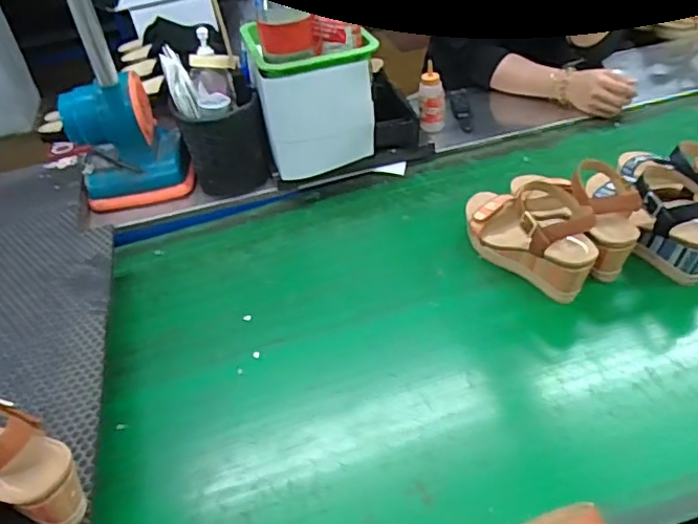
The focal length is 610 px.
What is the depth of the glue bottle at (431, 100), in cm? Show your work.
Edges: (430, 59), (430, 132)
True size ≈ 14.4 cm
Apparent size = 132 − 59 = 73 px
Distance from the camera = focal length × true size ÷ apparent size = 610 × 14.4 ÷ 73 = 120.3 cm
